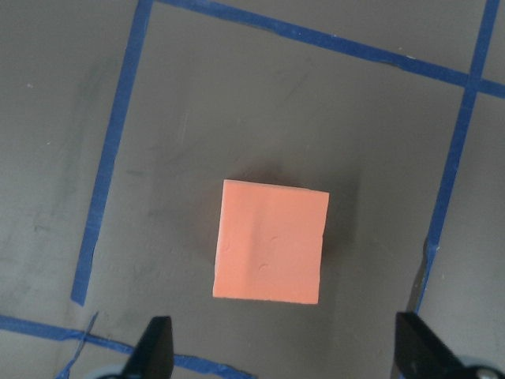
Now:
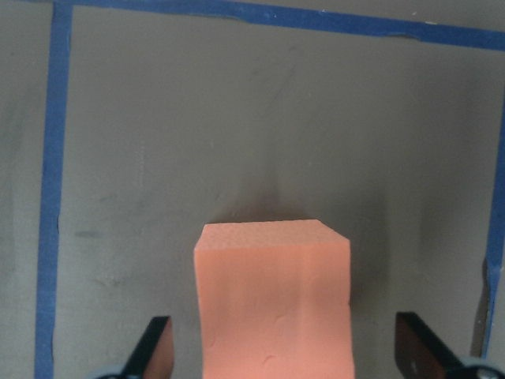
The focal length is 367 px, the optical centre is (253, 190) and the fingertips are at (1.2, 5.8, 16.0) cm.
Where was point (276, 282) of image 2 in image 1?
[275, 213]
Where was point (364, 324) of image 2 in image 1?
[330, 273]
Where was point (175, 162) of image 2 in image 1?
[209, 129]
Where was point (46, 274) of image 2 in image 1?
[99, 199]
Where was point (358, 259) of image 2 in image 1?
[333, 223]
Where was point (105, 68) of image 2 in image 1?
[169, 51]
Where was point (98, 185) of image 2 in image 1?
[149, 138]
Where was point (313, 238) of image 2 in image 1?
[304, 190]
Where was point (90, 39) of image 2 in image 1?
[161, 27]
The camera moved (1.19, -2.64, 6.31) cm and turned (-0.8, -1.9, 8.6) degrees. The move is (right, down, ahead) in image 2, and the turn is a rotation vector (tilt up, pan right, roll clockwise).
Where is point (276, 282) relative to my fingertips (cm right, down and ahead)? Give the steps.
In image 1: (275, 213)
Lens distortion: small
Corrected for the turn = (275, 213) rotated by (0.8, 1.9, -8.6) degrees = (290, 203)
Shift in y = 203 − 282 = -79 px
Pixels from centre = 203 − 190 = 13 px
Depth = (focal length × move down − pixels from centre × move ahead) ÷ shift = (367 × (-2.64) − 13 × 6.31) ÷ (-79) = (-968.88 − 82.03) ÷ (-79) = -1050.91 ÷ (-79) = 13.3 cm
Right of the camera = (x − centre x) × depth ÷ focal length = (276 − 253) × 13.3 ÷ 367 = 0.8 cm
Down from the camera = (y − centre y) × depth ÷ focal length = (282 − 190) × 13.3 ÷ 367 = 3.3 cm
Offset = (right, down, depth) − fingertips = (0.8, 3.3, 13.3) − (1.2, 5.8, 16.0) = (-0.4, -2.5, -2.7) cm
Would closing now pinch that exact spot? no
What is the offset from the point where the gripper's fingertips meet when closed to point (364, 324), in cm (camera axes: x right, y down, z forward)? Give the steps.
In image 1: (330, 273)
Lens distortion: small
Corrected for the turn = (330, 273) rotated by (0.8, 1.9, -8.6) degrees = (354, 255)
Shift in y = 255 − 324 = -69 px
Pixels from centre = 255 − 190 = 65 px
Depth = (focal length × move down − pixels from centre × move ahead) ÷ shift = (367 × (-2.64) − 65 × 6.31) ÷ (-69) = (-968.88 − 410.15) ÷ (-69) = -1379.03 ÷ (-69) = 20.0 cm
Right of the camera = (x − centre x) × depth ÷ focal length = (364 − 253) × 20.0 ÷ 367 = 6.0 cm
Down from the camera = (y − centre y) × depth ÷ focal length = (324 − 190) × 20.0 ÷ 367 = 7.3 cm
Offset = (right, down, depth) − fingertips = (6.0, 7.3, 20.0) − (1.2, 5.8, 16.0) = (4.8, 1.5, 4.0) cm
Would closing now pinch that exact spot? no
